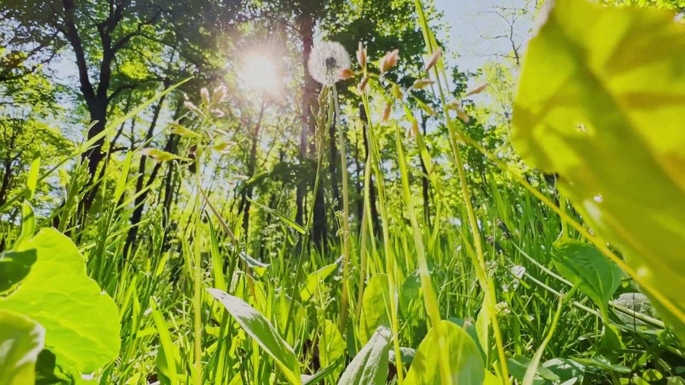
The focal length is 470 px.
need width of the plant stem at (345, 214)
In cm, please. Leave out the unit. 0.5
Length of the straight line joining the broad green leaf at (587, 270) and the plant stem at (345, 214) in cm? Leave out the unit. 26.6
